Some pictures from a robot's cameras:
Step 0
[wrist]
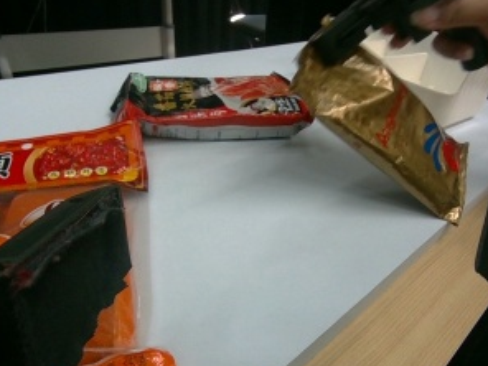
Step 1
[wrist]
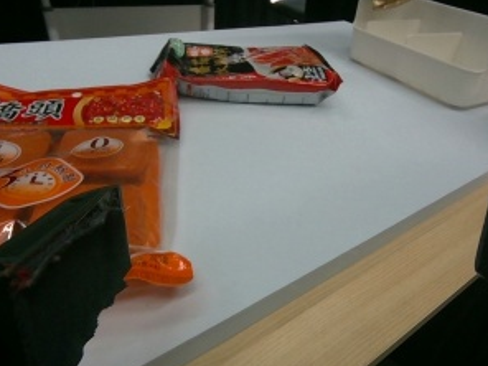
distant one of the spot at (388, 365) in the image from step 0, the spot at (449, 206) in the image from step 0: spot at (449, 206) in the image from step 0
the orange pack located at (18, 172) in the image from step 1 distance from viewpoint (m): 0.234
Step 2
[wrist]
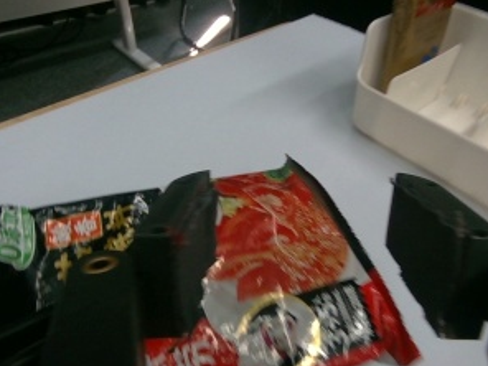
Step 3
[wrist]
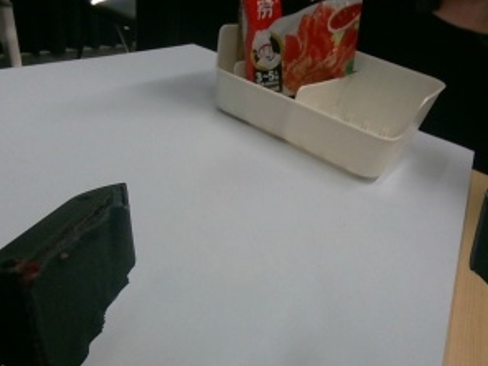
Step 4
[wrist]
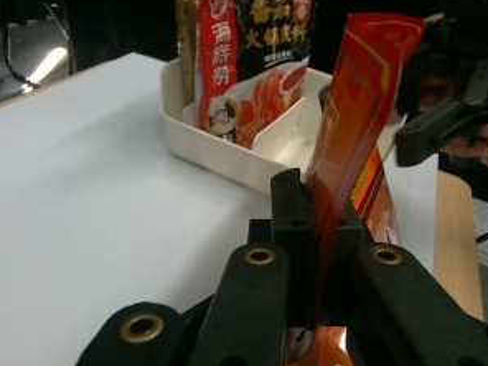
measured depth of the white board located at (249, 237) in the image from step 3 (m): 0.254
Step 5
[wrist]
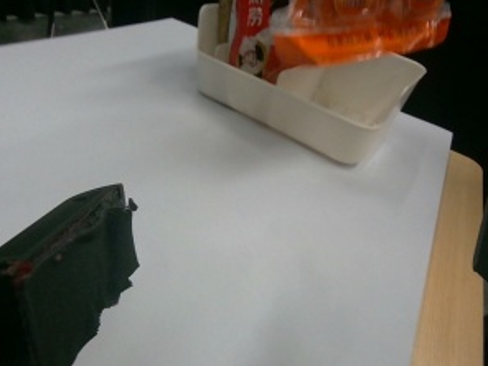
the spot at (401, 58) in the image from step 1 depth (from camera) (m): 0.478
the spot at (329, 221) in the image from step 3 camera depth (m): 0.287
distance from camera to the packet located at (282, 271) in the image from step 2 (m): 0.181
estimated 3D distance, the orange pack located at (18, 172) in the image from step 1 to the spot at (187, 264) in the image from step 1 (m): 0.130
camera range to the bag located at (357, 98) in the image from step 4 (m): 0.072
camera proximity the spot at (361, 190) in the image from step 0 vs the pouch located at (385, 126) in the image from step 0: pouch located at (385, 126) in the image from step 0
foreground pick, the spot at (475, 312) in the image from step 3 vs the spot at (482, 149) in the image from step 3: spot at (475, 312) in the image from step 3
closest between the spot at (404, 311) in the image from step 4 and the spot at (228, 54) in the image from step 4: spot at (404, 311) in the image from step 4
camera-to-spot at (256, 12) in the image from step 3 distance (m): 0.358
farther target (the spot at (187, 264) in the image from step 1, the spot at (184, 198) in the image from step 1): spot at (184, 198) in the image from step 1
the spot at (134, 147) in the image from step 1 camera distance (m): 0.270
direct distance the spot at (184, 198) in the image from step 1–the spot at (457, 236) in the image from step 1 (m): 0.219
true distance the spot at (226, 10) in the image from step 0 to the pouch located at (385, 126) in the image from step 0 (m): 2.570
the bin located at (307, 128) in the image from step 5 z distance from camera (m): 0.360
